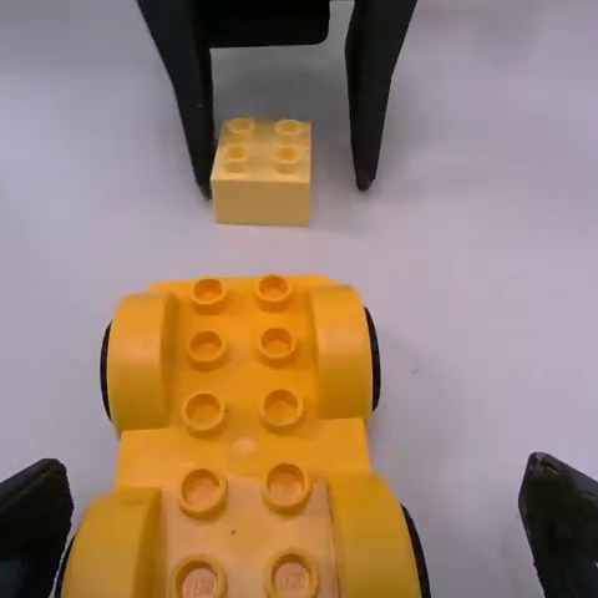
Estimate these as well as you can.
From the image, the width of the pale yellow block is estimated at 3 cm.
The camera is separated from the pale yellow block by 16 cm.
